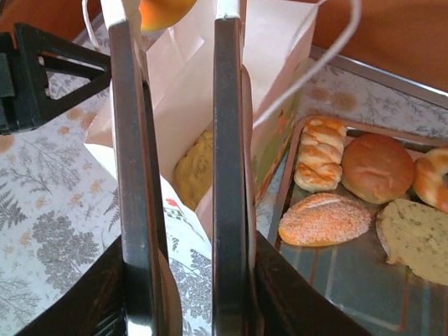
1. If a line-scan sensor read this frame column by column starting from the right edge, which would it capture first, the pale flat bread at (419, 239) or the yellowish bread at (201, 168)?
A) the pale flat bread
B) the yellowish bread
A
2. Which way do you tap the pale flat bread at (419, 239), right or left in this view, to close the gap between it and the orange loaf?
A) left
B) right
A
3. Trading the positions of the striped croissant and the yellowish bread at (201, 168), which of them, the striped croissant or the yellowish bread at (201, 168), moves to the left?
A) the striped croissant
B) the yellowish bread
A
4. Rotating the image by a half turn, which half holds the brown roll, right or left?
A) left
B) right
A
